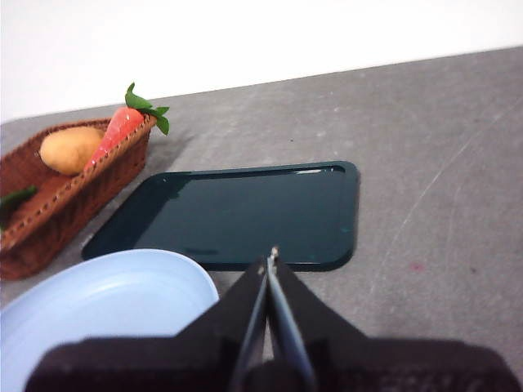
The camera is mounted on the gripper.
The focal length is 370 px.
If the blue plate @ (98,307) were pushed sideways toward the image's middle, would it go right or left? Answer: right
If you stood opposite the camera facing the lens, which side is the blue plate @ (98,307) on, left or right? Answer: right
